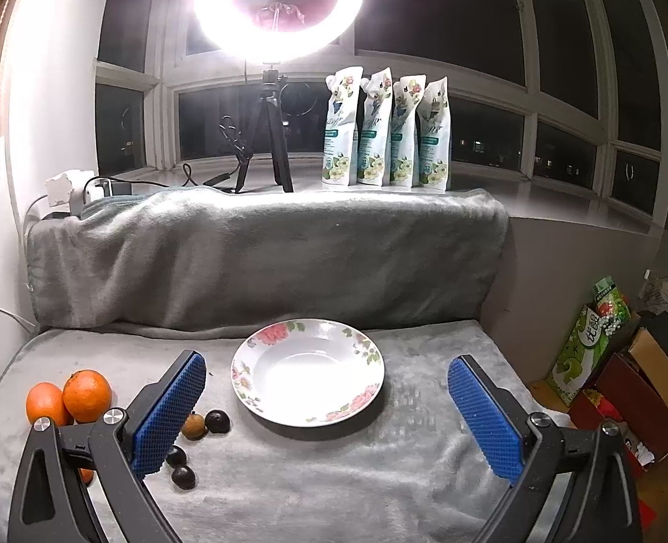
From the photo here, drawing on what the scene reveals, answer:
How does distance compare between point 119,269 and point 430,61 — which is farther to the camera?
point 430,61

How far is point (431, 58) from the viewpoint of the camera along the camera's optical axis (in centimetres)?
89.8

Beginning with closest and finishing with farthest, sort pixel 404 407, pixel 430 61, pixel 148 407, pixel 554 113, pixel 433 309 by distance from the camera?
pixel 148 407, pixel 404 407, pixel 433 309, pixel 430 61, pixel 554 113

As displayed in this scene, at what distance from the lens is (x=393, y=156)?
519mm

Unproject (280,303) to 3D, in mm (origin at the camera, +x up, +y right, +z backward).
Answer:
(-44, -74, -405)

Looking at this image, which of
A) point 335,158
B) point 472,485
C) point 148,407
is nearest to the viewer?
point 148,407

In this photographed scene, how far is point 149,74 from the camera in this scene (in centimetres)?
74.7

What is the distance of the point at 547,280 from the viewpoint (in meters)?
0.457

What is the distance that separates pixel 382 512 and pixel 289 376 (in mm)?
198

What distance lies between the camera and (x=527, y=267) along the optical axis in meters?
0.437

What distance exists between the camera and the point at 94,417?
221 millimetres

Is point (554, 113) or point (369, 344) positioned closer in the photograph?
point (369, 344)

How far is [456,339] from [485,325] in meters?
0.122

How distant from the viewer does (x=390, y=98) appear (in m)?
0.446

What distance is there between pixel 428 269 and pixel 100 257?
47.8cm

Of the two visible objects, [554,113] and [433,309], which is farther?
[554,113]

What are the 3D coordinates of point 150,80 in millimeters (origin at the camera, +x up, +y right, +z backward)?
(688, -652, -728)

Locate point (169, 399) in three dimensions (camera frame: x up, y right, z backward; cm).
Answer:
(-4.2, -5.4, -7.8)

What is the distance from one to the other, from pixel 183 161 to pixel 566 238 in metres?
1.253

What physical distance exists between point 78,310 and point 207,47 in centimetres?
99.8

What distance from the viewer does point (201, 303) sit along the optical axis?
15.13 inches

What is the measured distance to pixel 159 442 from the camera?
0.222ft

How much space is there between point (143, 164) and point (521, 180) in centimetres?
161.6
